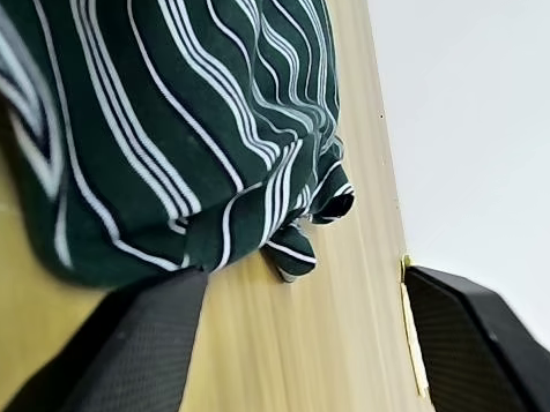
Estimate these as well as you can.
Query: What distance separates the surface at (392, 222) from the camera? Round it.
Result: about 56 centimeters
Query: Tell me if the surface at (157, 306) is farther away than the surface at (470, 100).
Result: no
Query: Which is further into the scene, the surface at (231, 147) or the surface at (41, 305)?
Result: the surface at (231, 147)
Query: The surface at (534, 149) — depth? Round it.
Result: about 57 centimeters
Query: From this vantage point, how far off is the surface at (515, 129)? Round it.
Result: about 59 centimeters
